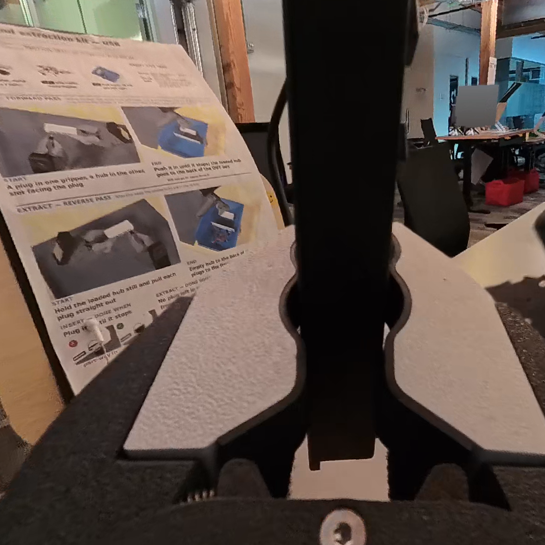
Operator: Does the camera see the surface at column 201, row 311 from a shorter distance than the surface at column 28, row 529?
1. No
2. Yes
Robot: 1
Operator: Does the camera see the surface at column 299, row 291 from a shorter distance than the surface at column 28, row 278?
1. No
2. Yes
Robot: 2
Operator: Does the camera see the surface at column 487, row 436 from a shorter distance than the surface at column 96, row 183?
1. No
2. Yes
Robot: 2
